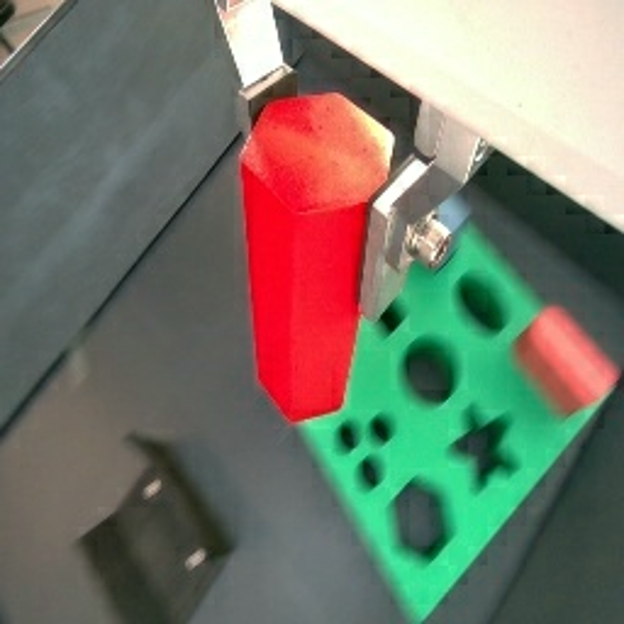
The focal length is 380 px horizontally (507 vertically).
Comparing how far point x=84, y=581 and point x=340, y=140 are from the camera, the farther is point x=84, y=581.
The depth of point x=244, y=598 is 38 cm.
Measured from the camera, the farther of point x=71, y=520 and point x=186, y=230 is point x=186, y=230.
The camera sees point x=135, y=179 at a depth of 49 cm.
